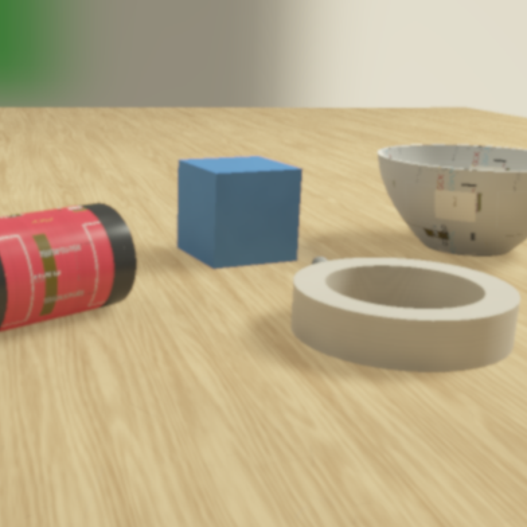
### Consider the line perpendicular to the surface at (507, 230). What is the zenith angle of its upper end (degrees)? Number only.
53

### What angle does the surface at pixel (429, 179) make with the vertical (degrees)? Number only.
12

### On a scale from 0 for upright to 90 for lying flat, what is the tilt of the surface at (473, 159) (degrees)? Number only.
14

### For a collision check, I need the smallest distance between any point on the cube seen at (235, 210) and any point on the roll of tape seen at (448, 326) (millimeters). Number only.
84

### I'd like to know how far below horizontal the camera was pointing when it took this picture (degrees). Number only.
15

